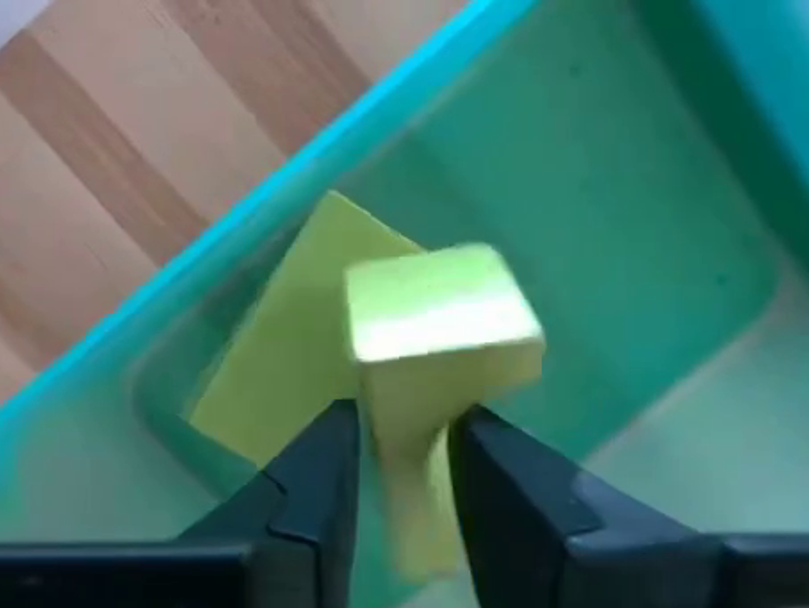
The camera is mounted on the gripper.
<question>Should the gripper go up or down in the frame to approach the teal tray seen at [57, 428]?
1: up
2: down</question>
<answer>2</answer>
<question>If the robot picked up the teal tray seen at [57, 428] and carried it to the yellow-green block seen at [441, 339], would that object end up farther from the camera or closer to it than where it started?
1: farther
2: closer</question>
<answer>2</answer>
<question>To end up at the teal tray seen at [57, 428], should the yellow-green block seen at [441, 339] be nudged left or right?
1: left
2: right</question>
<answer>1</answer>
